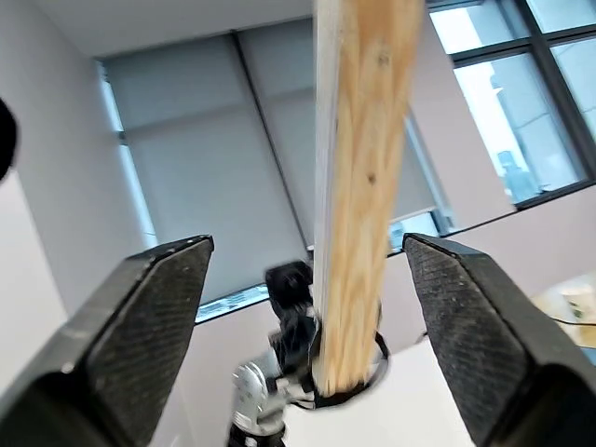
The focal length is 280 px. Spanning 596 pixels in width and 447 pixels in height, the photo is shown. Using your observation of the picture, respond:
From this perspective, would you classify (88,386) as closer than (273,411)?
Yes

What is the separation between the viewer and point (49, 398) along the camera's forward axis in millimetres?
48

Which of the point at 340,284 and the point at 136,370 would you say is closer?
the point at 136,370

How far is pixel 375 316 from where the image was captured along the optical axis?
6.23 inches

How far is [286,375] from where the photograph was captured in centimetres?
23.4

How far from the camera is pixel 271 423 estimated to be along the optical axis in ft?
0.999

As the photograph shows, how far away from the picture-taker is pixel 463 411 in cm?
6.8

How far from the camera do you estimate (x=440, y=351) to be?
2.97 inches

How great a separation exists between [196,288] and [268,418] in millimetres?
278

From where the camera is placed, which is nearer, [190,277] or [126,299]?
[126,299]

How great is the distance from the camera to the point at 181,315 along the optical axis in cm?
7.6

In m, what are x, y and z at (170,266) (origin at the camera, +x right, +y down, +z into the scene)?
(-0.034, 0.009, 0.074)

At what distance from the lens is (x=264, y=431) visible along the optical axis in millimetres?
306

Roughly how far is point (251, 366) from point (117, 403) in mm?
268

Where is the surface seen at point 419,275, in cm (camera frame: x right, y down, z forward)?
(3.7, 1.3, 8.9)

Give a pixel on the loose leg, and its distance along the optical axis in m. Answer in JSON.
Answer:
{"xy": [358, 206], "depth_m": 0.126}

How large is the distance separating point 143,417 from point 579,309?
110.6 cm
